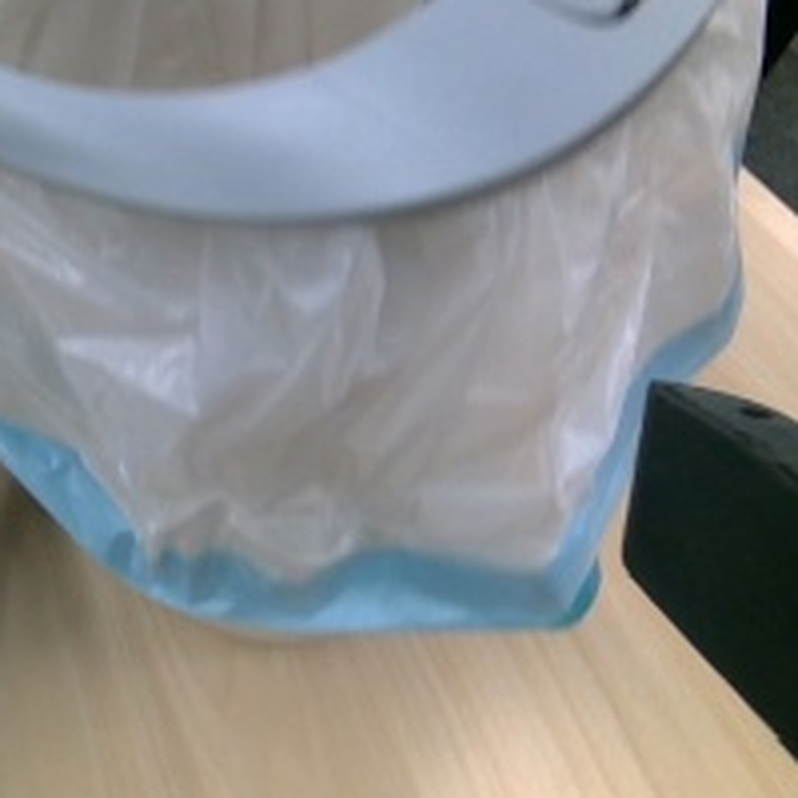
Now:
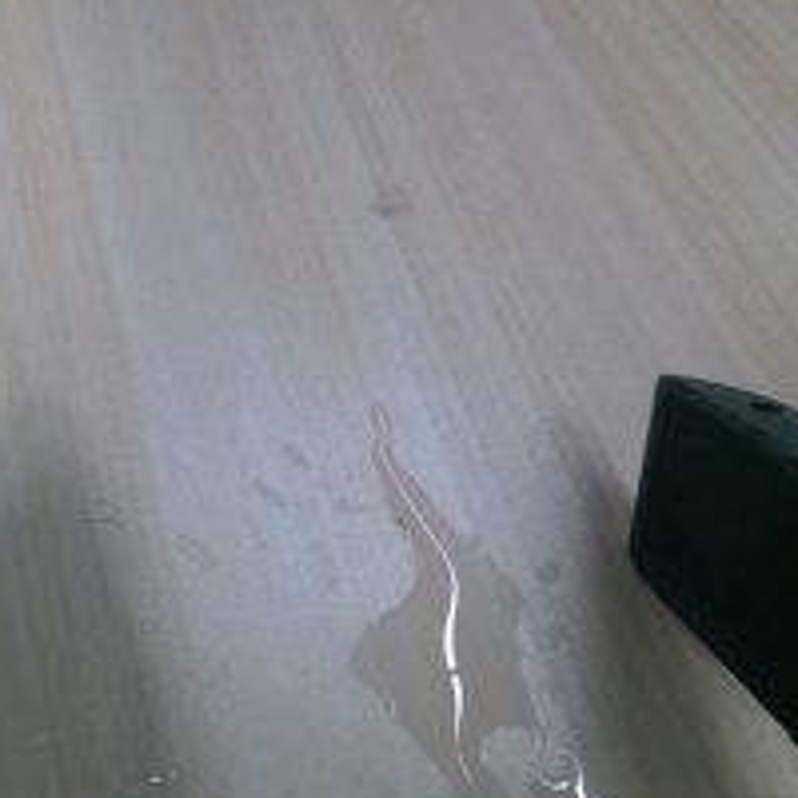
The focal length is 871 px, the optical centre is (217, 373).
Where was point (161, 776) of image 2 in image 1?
out of view
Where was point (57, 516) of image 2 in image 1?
out of view
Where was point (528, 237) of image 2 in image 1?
out of view
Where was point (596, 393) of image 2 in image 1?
out of view
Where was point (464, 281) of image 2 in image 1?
out of view
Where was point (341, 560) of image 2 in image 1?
out of view
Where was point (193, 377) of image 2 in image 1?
out of view
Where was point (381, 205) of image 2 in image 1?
out of view
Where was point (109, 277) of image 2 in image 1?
out of view
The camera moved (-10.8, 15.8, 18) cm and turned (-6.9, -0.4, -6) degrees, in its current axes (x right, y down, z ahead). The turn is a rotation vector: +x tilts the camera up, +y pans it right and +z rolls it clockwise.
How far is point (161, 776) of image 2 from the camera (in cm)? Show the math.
Same point in image 1: out of view, so can't triangulate
Depth ≈ 9.0 cm
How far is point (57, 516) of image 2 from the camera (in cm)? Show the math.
Same point in image 1: out of view, so can't triangulate
Depth ≈ 10.4 cm
